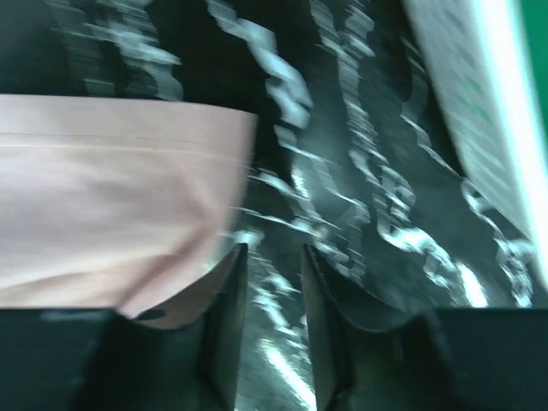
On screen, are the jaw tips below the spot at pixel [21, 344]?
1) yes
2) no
2
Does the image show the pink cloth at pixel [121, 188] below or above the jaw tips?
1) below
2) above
2
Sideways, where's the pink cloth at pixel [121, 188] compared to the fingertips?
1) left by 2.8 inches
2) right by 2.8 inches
1
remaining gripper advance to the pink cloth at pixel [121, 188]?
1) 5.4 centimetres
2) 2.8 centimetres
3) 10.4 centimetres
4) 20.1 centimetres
2
